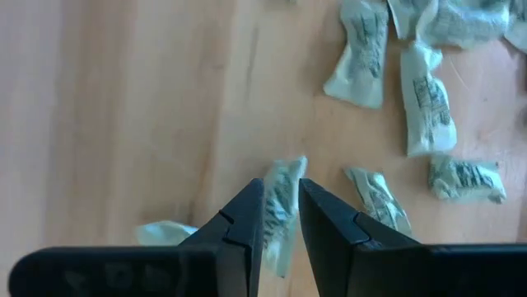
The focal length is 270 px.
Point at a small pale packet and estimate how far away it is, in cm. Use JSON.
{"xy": [464, 181], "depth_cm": 13.9}
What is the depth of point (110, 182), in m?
0.121
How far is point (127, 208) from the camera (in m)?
0.122
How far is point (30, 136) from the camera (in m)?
0.115
